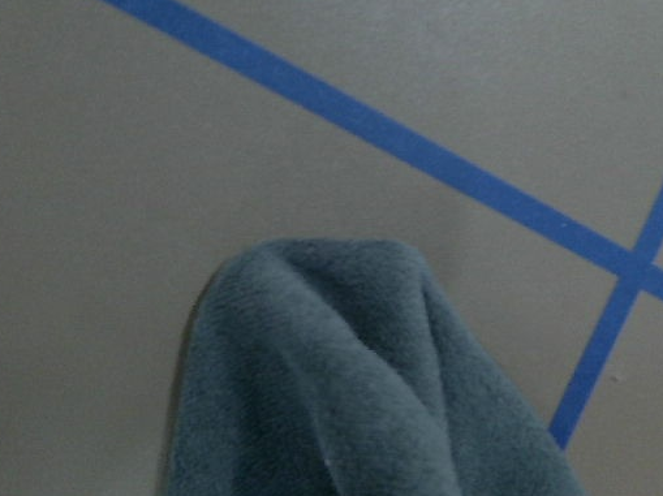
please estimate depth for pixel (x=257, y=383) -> Approximately 176 mm.
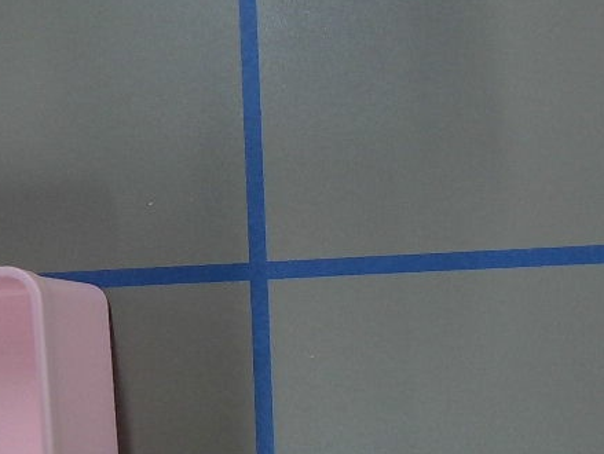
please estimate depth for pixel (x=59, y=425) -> Approximately 266 mm.
